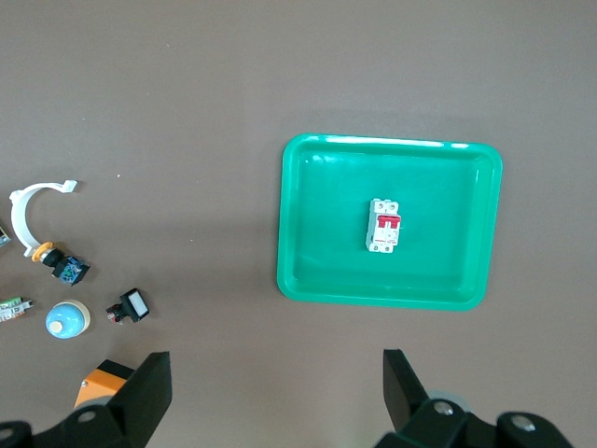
What's the depth of pixel 355,173 in this frame (inches)?
Around 22.6 in.
What's the depth of pixel 424,187 in this frame (inches)?
Around 22.6 in.
What's the depth of pixel 50,305 in this frame (inches)?
Around 24.7 in.
What's the depth of pixel 436,428 in this frame (inches)?
Around 3.7 in.
What's the depth of pixel 294,313 in this frame (inches)?
Around 24.1 in.
